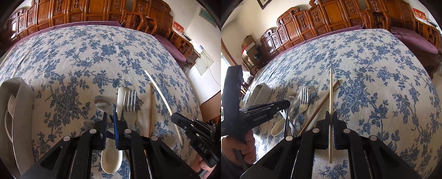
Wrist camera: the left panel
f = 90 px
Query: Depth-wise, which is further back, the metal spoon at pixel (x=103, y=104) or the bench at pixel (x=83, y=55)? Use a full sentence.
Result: From the camera's viewpoint, the farther of the metal spoon at pixel (x=103, y=104) and the bench at pixel (x=83, y=55) is the bench.
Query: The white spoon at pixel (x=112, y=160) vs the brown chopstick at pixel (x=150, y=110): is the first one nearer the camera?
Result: yes
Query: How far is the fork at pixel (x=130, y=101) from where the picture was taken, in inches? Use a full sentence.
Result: The fork at pixel (x=130, y=101) has a depth from the camera of 6.2in.
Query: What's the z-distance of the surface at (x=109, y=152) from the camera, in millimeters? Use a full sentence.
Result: In camera coordinates, the surface at (x=109, y=152) has a depth of 105mm.
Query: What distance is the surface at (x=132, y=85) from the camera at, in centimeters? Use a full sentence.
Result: In camera coordinates, the surface at (x=132, y=85) has a depth of 18.4cm.
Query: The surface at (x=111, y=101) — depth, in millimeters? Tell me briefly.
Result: The surface at (x=111, y=101) sits 158mm from the camera.
